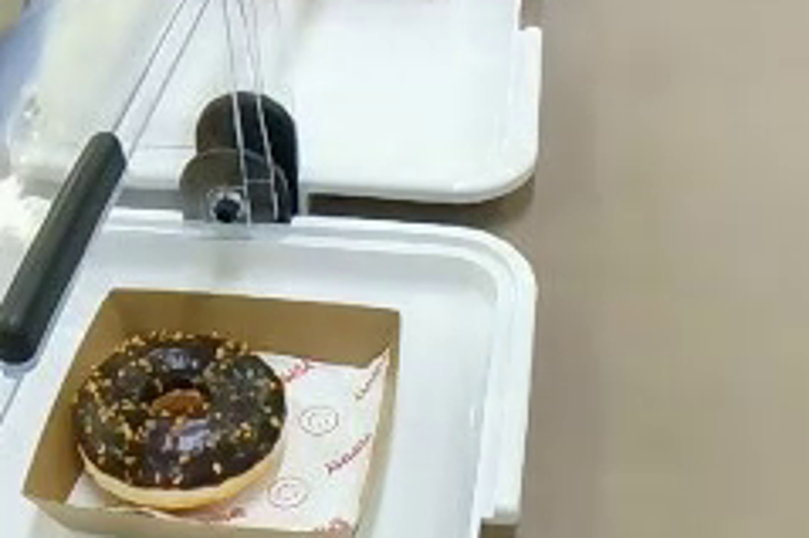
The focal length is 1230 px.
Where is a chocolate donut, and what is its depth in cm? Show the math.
Location: (181, 407)
Edges: (76, 421), (282, 421)
Size in pixels = 282 - 76 = 206 px
Real size ~ 9.2 cm
Depth = focal length * real size / size in pixels = 1230 * 9.2 / 206 = 54.9 cm
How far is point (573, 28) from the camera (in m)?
0.86
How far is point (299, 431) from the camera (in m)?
0.56
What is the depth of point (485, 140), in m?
0.73
